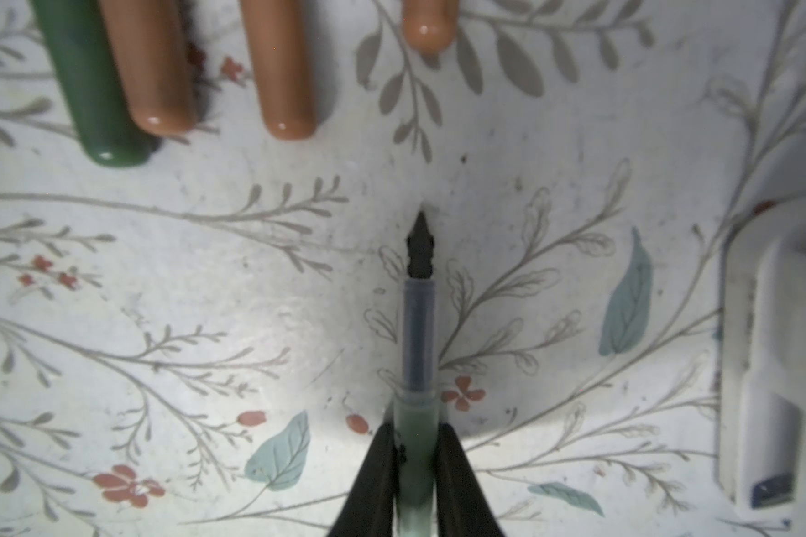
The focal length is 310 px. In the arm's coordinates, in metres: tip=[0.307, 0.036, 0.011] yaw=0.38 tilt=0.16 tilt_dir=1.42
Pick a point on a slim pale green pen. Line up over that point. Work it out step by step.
Slim pale green pen: at (416, 404)
Going straight down, the gripper lands at: (421, 443)
Offset right in the picture ≈ -0.002 m
Offset up in the picture ≈ 0.021 m
Picture right, in the arm's axes = (cos(yaw), sin(yaw)) = (cos(0.38), sin(0.38)) = (0.929, 0.371)
Picture up, in the arm's axes = (-sin(yaw), cos(yaw)) = (-0.371, 0.929)
Move = offset right * picture right + offset up * picture up = -0.002 * (0.929, 0.371) + 0.021 * (-0.371, 0.929) = (-0.010, 0.019) m
Target = tip + move = (0.307, 0.036) + (-0.010, 0.019) = (0.297, 0.055) m
Distance to move = sqrt((-0.010)^2 + 0.019^2) = 0.021 m
Lined up already (within 0.02 m)? 0.021 >= 0.02, so no
